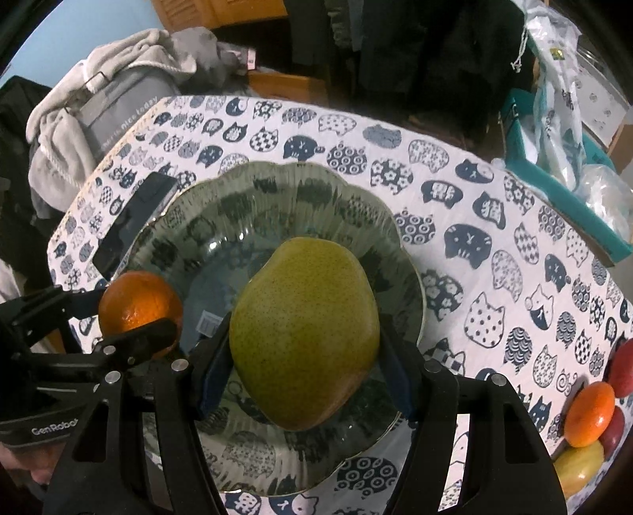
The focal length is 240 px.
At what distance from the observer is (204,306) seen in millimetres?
199

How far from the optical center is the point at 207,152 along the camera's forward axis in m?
0.28

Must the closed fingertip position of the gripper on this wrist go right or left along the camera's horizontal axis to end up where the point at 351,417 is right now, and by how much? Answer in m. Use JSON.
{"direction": "right", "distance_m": 0.026}

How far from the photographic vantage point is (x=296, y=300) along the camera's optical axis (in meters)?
0.08

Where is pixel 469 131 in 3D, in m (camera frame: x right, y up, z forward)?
(0.406, 0.309, 0.448)

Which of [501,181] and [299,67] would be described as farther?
[299,67]

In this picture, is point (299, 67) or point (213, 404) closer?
point (213, 404)

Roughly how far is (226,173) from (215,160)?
0.09 m

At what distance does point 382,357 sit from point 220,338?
0.07m

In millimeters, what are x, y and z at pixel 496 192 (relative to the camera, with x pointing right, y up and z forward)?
(169, 56, 163)

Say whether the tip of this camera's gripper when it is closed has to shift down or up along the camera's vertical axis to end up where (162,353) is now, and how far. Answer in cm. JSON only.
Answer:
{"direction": "down", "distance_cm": 2.2}

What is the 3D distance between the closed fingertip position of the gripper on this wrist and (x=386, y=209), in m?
0.08

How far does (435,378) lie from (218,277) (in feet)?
0.63

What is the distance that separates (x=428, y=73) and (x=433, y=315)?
47.9cm

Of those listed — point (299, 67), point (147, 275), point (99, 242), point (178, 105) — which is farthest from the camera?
point (299, 67)

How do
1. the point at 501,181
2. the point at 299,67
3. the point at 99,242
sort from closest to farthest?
the point at 501,181 → the point at 99,242 → the point at 299,67

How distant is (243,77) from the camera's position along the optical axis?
0.65 metres

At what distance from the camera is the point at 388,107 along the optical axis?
555 mm

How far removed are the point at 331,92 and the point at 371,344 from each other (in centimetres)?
69.3

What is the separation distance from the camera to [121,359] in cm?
8.6

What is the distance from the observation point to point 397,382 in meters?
0.07

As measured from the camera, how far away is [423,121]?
1.842ft

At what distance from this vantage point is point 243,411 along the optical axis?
0.507 ft

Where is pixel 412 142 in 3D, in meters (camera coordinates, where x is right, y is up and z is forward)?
(0.107, 0.115, 0.210)

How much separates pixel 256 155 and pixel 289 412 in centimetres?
25.8

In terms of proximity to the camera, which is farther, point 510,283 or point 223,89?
point 223,89

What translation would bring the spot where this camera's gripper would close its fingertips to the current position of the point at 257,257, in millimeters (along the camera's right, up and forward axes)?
(-44, 36, 84)
